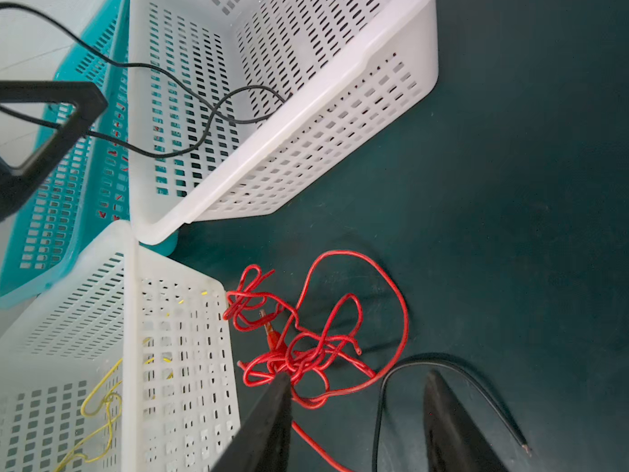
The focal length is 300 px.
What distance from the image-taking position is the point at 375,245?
22.5 cm

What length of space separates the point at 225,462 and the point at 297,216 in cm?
22.6

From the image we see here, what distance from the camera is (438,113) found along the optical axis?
0.206 m

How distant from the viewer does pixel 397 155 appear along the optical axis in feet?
0.735

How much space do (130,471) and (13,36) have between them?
581mm

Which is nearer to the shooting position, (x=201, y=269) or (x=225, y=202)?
(x=225, y=202)

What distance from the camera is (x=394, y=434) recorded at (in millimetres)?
195

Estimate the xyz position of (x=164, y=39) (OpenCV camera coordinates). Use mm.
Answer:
(-159, -200, 340)

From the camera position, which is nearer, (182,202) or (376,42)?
(376,42)

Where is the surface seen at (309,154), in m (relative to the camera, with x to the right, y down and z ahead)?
(-0.002, -0.055, 0.216)

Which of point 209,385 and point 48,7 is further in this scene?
point 48,7

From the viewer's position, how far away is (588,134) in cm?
14.5

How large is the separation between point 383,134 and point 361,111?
0.164ft

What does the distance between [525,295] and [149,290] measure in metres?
0.249

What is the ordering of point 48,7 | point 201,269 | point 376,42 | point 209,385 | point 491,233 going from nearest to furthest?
point 376,42 → point 491,233 → point 209,385 → point 201,269 → point 48,7

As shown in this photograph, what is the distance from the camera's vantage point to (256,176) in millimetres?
214

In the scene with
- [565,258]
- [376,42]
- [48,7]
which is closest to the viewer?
[376,42]

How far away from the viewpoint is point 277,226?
0.981 ft

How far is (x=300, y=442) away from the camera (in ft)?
0.801

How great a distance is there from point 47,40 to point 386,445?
0.652 meters

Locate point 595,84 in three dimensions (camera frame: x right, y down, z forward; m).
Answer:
(0.159, -0.080, 0.146)

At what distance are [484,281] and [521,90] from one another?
11.6 cm

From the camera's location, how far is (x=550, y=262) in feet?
0.496
